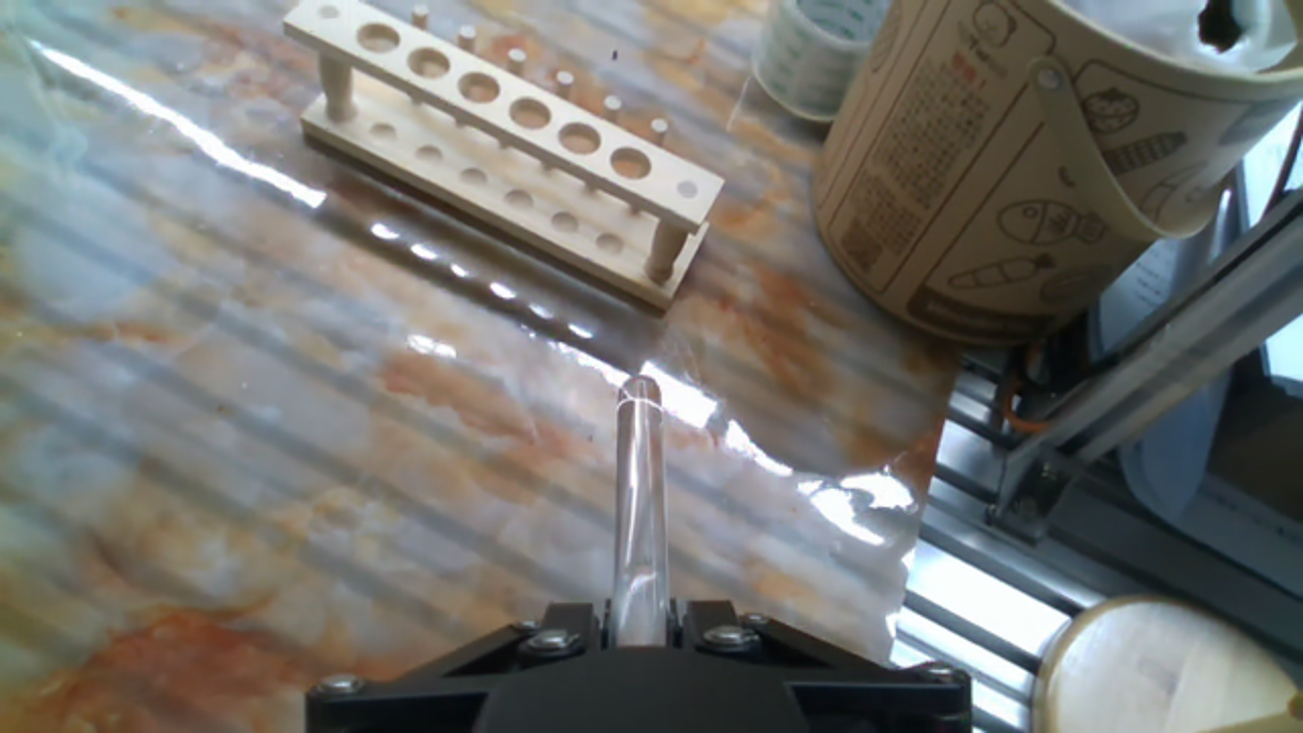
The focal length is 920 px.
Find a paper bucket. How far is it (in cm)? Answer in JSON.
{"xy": [1033, 149], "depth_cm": 43.4}
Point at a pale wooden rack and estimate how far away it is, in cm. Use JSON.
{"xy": [595, 227], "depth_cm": 53.5}
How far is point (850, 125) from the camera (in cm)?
53.7
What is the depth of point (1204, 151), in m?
0.42
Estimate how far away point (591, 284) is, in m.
0.53
